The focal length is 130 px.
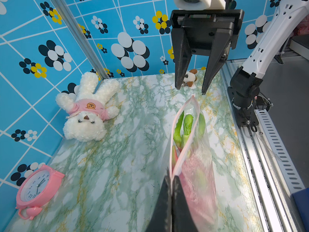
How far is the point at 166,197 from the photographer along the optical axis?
0.242 ft

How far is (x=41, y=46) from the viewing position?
1.843ft

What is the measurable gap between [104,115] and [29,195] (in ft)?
1.052

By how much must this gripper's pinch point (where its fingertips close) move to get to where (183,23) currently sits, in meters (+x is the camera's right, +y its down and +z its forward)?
(0.031, -0.174, 0.086)

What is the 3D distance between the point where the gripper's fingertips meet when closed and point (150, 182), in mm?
354

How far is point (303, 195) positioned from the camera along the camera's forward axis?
267mm

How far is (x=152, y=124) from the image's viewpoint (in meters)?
0.553

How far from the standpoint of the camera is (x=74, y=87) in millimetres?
705

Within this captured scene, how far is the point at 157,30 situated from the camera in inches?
25.44

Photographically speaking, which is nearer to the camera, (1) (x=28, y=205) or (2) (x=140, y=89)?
(1) (x=28, y=205)

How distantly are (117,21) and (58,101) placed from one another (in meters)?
0.444

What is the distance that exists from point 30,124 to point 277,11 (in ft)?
2.888

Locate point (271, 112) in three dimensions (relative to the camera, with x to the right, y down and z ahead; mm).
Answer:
(441, -11, 441)

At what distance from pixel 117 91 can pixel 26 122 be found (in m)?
0.368

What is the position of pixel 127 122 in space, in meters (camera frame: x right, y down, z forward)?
(-0.114, 0.025, 0.592)

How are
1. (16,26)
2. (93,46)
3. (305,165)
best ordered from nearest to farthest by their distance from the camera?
(305,165) → (16,26) → (93,46)

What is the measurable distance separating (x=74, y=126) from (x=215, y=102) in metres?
0.567

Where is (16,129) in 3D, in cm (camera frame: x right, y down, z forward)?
(-46.5, 4.1, 50.1)

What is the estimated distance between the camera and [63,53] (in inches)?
25.53

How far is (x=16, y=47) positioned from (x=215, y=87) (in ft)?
2.554

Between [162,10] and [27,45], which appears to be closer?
[27,45]

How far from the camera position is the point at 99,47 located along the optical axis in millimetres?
765

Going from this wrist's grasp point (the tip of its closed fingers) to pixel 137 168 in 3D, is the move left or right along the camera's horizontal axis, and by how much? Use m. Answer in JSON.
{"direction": "left", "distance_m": 0.066}

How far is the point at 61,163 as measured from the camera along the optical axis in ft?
1.796

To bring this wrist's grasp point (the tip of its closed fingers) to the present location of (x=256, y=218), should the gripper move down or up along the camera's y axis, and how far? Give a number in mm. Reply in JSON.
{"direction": "down", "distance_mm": 189}

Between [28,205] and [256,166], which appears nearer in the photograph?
[256,166]

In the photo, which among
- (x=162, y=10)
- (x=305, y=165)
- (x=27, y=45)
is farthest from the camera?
(x=162, y=10)
